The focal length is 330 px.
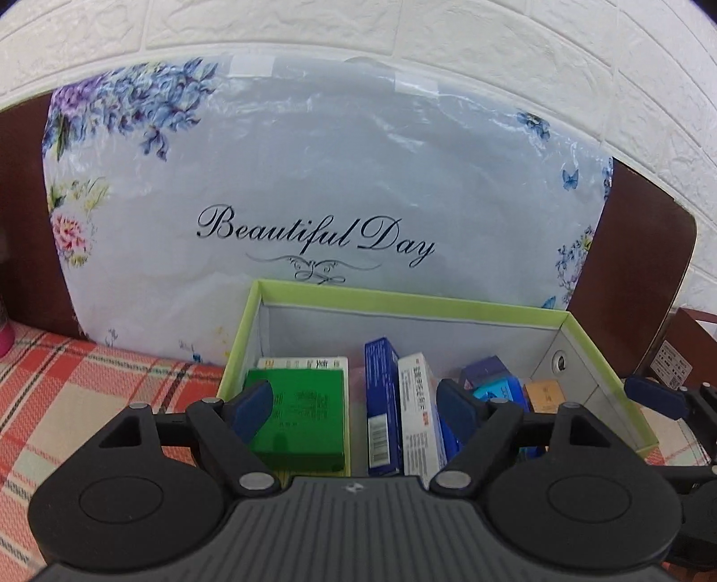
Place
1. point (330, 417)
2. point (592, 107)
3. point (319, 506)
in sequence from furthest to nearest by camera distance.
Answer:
1. point (592, 107)
2. point (330, 417)
3. point (319, 506)

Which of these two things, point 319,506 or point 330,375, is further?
point 330,375

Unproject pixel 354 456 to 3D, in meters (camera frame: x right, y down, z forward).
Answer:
(0.000, 0.089, 0.178)

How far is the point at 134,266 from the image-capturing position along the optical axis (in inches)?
9.03

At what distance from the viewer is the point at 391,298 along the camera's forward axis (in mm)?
246

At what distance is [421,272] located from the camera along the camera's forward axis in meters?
0.246

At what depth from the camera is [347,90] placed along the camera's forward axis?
179 millimetres

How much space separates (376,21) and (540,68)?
133 millimetres

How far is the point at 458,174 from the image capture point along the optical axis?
21.0 centimetres

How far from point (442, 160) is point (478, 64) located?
0.088 metres

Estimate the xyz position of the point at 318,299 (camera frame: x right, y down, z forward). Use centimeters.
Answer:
(-2.6, -0.3, 24.4)

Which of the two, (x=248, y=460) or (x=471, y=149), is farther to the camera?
(x=471, y=149)

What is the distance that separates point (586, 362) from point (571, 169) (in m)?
0.161

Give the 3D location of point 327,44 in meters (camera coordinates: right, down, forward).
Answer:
(-0.018, -0.178, 0.179)

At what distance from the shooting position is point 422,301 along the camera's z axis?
0.249 meters

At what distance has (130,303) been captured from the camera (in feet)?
0.817

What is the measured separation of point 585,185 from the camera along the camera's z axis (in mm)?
213

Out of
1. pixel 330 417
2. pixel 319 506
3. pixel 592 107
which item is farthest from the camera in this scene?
pixel 592 107

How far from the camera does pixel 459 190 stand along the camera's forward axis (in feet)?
0.708

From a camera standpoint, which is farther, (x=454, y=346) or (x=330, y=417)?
(x=454, y=346)

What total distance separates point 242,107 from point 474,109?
0.502ft

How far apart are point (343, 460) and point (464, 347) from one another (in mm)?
158

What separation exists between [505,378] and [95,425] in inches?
12.07
